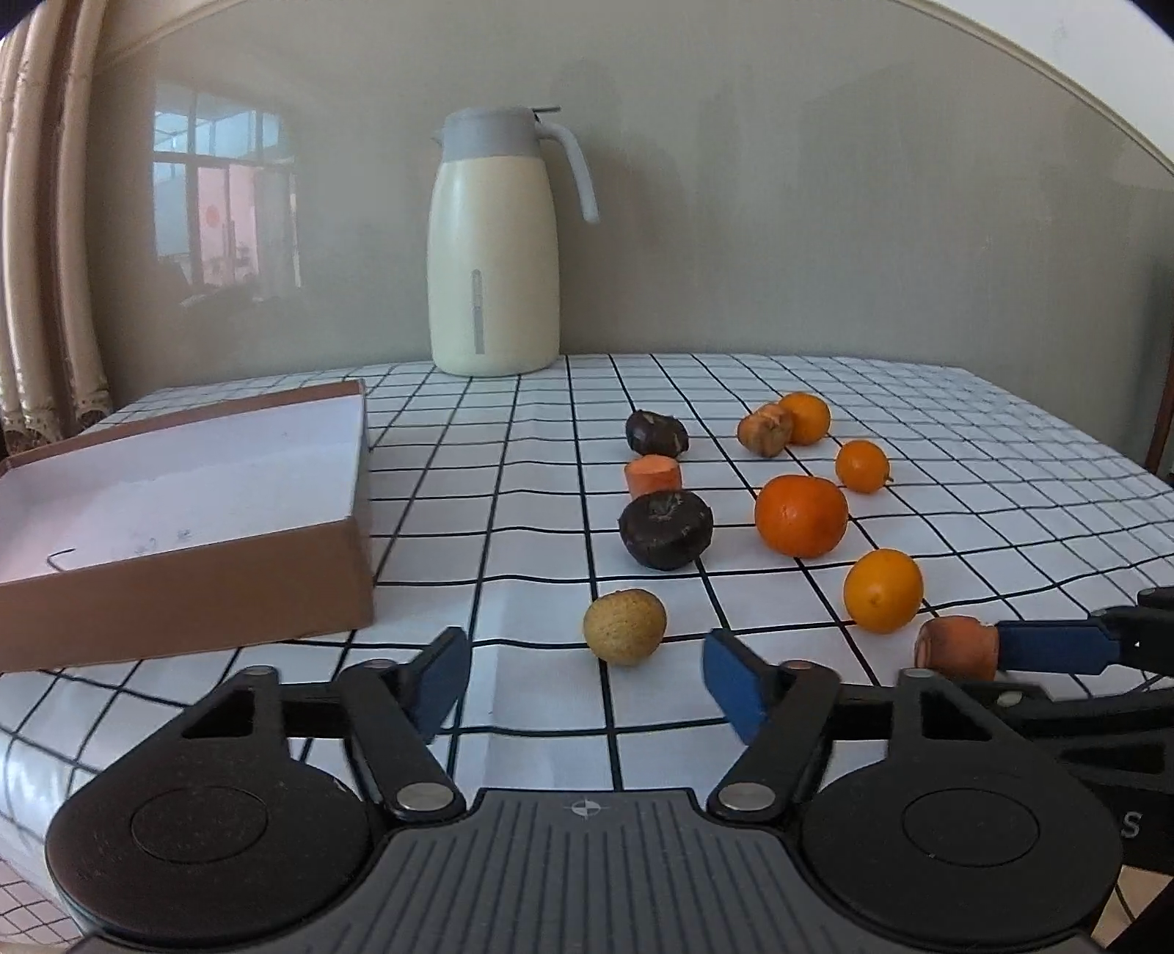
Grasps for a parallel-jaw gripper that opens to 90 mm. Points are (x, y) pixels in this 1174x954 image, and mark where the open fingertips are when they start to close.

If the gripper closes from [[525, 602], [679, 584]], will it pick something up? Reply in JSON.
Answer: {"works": false, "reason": "misses"}

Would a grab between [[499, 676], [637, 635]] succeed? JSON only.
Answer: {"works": false, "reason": "finger_hits_object"}

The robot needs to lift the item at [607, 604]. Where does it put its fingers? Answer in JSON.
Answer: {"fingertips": [[556, 665], [687, 623]]}

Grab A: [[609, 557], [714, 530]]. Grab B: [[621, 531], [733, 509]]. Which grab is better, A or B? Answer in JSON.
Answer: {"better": "A", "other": "finger_hits_object"}

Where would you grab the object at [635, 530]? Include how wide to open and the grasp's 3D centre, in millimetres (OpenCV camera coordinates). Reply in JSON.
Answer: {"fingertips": [[594, 547], [723, 529]], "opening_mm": 61, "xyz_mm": [33, 15, 241]}

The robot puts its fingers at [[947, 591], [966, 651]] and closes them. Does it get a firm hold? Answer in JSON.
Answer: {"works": false, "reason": "misses"}

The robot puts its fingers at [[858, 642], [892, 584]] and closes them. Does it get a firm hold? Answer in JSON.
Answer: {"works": true}

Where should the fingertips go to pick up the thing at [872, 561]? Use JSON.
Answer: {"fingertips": [[786, 608], [948, 600]]}

